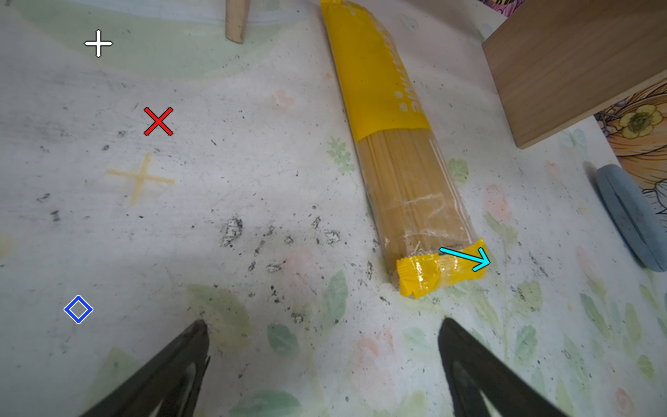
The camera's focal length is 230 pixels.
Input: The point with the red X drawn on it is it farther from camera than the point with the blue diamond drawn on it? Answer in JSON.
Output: {"value": true}
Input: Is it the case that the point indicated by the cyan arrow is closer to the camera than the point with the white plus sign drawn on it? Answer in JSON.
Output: {"value": false}
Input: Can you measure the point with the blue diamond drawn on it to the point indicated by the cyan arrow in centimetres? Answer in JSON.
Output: {"value_cm": 30.2}
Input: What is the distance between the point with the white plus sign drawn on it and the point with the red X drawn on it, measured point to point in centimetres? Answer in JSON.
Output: {"value_cm": 6.4}
